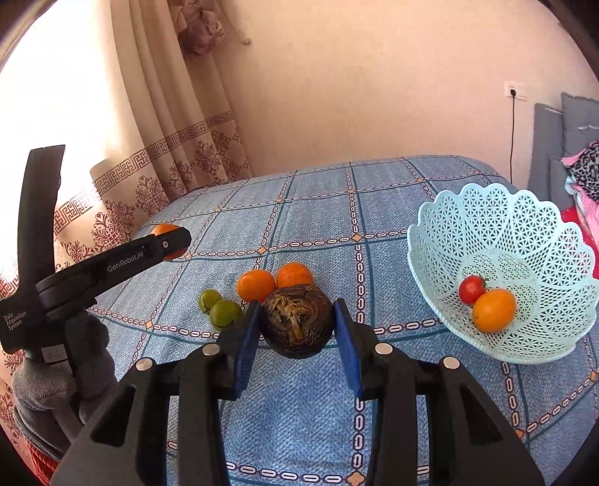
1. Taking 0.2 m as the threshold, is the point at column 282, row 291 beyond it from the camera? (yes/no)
no
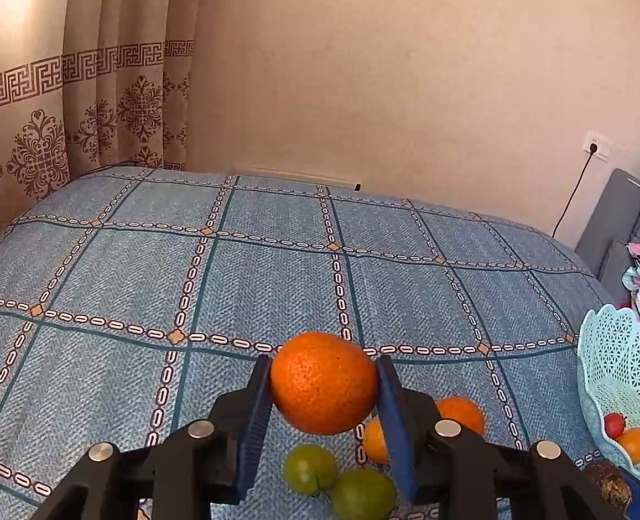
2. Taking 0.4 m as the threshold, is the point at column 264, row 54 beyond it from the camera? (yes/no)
yes
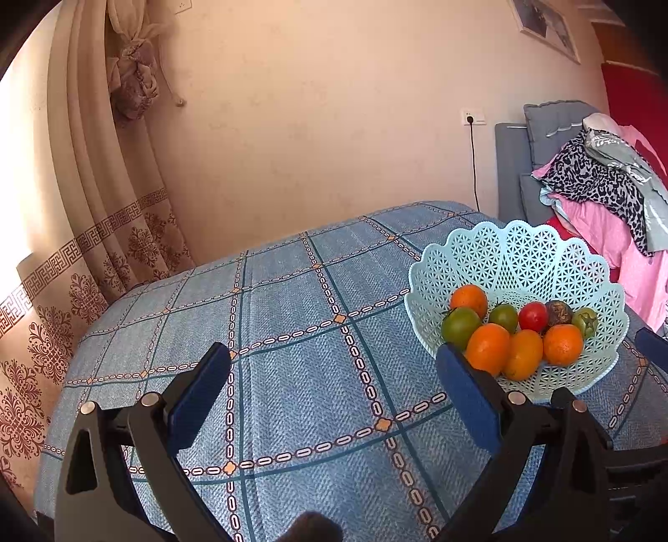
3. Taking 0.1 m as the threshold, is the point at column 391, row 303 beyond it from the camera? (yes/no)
yes
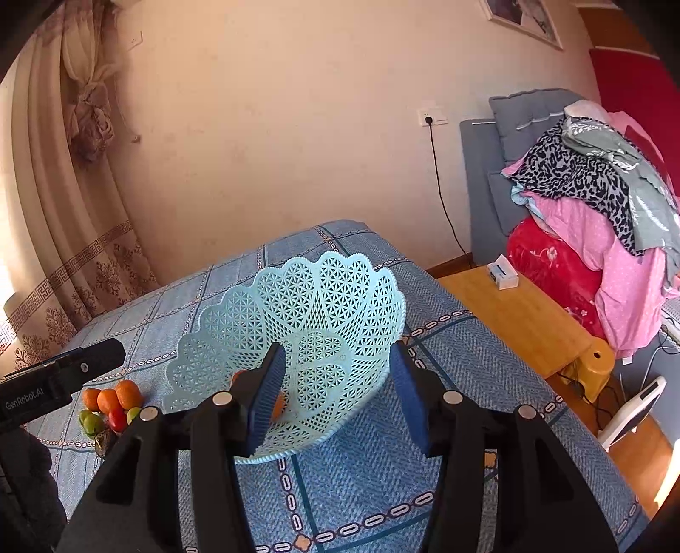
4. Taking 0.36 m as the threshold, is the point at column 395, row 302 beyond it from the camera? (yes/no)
no
